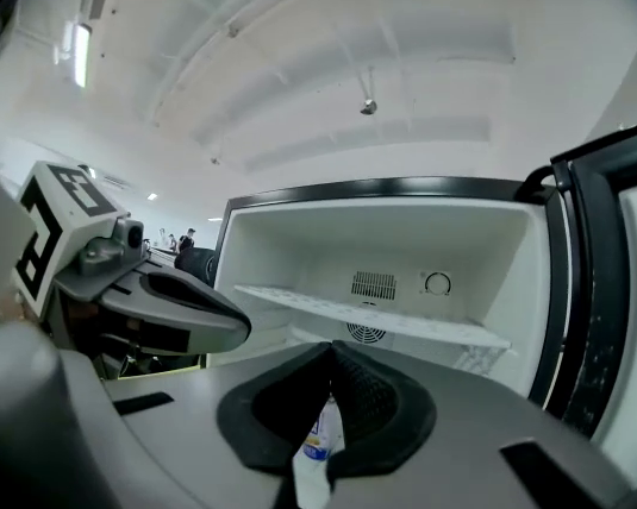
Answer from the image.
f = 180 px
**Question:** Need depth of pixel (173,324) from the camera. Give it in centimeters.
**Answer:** 8.7 centimeters.

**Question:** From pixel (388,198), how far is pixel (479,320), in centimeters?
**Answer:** 20.2 centimeters.

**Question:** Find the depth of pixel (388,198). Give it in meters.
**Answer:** 0.150 meters.

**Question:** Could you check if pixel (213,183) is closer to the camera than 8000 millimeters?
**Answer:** Yes.

